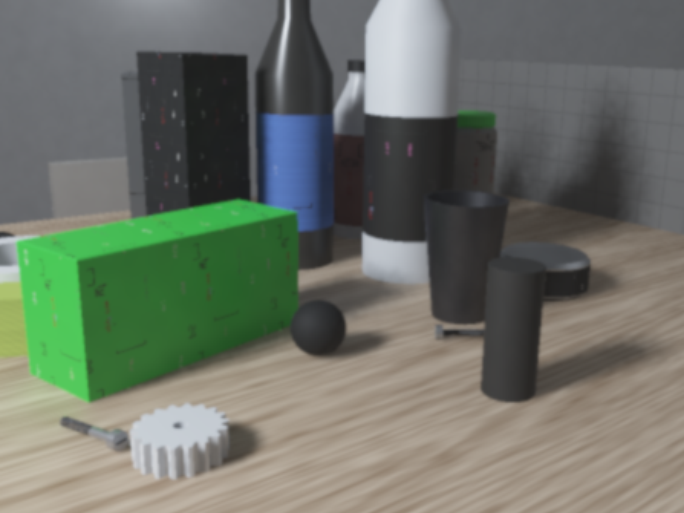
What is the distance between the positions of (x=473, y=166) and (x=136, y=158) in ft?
1.25

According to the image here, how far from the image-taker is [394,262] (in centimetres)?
71.0

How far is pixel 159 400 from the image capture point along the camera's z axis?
1.574 ft

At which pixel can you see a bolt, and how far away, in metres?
(110, 440), 0.416 metres

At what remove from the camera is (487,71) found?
1.14 m

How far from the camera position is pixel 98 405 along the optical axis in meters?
0.47

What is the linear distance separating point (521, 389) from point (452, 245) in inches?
5.90

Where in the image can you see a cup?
(462, 251)

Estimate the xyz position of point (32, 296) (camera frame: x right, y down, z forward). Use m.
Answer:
(-0.192, 0.025, 0.494)

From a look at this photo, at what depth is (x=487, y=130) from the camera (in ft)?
2.70

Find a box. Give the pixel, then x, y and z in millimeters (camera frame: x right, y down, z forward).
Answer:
(193, 129), at (-126, -109, 663)

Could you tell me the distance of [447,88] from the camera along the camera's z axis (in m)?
0.67

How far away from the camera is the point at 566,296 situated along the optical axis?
25.95 inches

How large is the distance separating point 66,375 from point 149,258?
0.09 meters

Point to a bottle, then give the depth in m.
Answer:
[409,114], 0.670 m

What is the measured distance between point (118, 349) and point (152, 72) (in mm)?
287

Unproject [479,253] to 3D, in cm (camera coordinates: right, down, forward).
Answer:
(10.8, -0.3, 58.5)

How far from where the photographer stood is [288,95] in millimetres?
706
